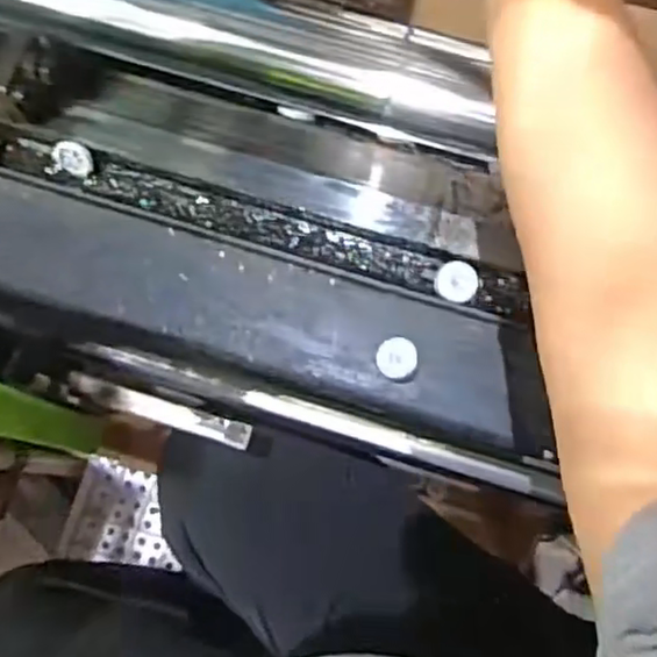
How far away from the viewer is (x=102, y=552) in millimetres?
1016

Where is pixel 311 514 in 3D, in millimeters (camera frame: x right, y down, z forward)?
(-13, 137, 566)

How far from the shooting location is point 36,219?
58.8 cm

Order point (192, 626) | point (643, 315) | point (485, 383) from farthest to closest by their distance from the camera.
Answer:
1. point (192, 626)
2. point (485, 383)
3. point (643, 315)

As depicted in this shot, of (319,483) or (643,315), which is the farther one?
(319,483)

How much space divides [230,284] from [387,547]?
0.729 ft

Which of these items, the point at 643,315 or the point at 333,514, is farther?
the point at 333,514

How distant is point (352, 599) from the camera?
21.33 inches

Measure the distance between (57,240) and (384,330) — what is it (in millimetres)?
260

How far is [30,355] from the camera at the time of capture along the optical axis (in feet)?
1.502

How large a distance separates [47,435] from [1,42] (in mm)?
286

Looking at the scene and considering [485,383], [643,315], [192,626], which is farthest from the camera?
[192,626]

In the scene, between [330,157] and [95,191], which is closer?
[95,191]

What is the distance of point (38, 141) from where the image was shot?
1.931ft

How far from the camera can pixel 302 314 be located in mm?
560

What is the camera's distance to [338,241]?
0.566 m

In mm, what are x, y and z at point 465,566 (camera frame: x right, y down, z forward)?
(96, 167, 537)

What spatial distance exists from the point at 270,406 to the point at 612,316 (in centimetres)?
22.1

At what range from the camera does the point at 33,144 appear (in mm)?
591

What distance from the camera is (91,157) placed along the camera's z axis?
1.915ft

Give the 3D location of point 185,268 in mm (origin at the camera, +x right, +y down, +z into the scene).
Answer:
(-107, -45, 572)

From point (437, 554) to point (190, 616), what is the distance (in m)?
0.213

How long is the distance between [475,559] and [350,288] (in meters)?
0.212
